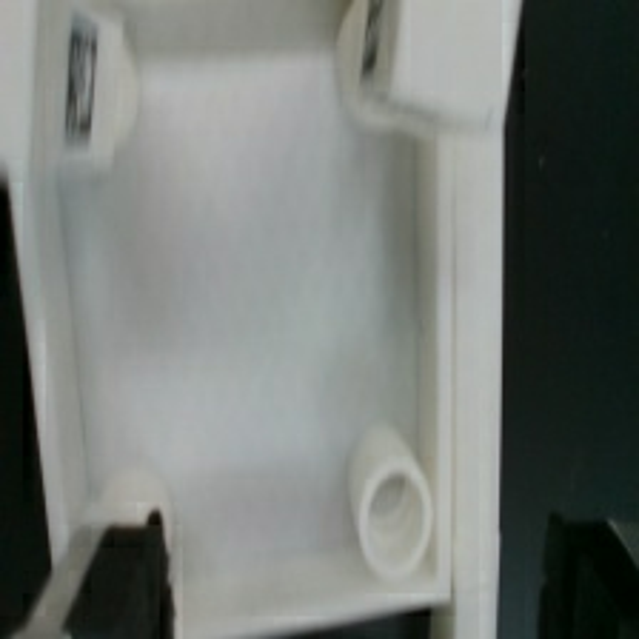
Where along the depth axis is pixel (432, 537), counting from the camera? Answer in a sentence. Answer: Pixel (432, 537) has a depth from the camera of 8 inches.
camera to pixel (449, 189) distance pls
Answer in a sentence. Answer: Along the camera's viewing axis, pixel (449, 189) is 7 inches out.
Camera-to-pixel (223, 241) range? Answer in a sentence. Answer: Seen from the camera, pixel (223, 241) lies at a depth of 8 inches.
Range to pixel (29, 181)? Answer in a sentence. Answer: The camera sees pixel (29, 181) at a depth of 7 inches.
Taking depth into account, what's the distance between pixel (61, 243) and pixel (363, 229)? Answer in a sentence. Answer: Measured point to point, pixel (61, 243) and pixel (363, 229) are 5 inches apart.
